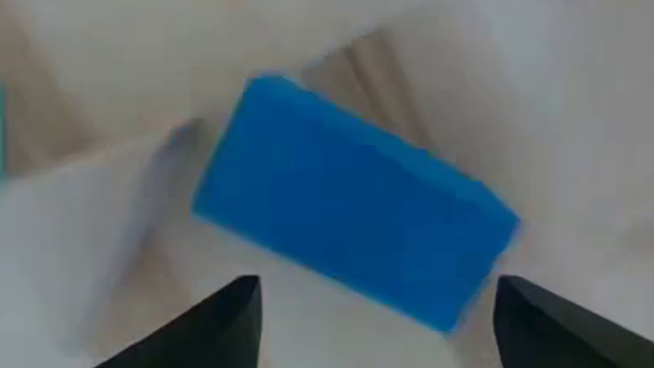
* **the blue block near [320, 187] estimated length (cm):** 6.0
